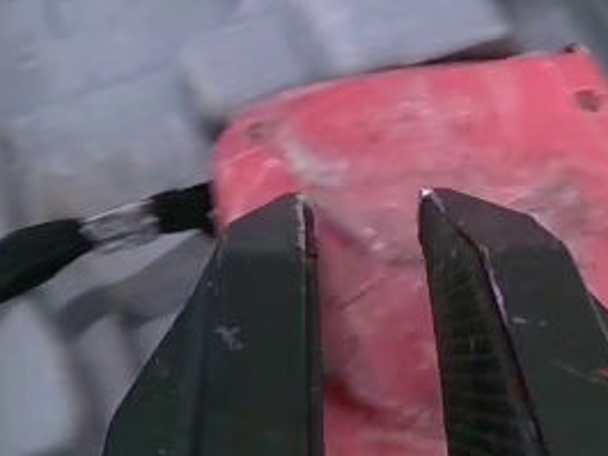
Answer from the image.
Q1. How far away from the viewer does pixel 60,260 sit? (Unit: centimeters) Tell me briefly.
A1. Looking through the camera, pixel 60,260 is about 11.9 centimeters away.

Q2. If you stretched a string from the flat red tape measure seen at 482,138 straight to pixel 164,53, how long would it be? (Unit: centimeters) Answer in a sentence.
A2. The segment joining the flat red tape measure seen at 482,138 and pixel 164,53 has a length of 5.3 centimeters.

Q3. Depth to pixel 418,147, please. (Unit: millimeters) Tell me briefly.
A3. Pixel 418,147 appears at a camera distance of 117 millimeters.

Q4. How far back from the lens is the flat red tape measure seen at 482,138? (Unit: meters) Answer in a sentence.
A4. The flat red tape measure seen at 482,138 is at a depth of 0.118 meters.

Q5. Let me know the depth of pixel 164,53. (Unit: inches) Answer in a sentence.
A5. The estimated depth of pixel 164,53 from the camera is 5.5 inches.

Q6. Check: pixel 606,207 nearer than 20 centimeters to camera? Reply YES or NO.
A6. YES

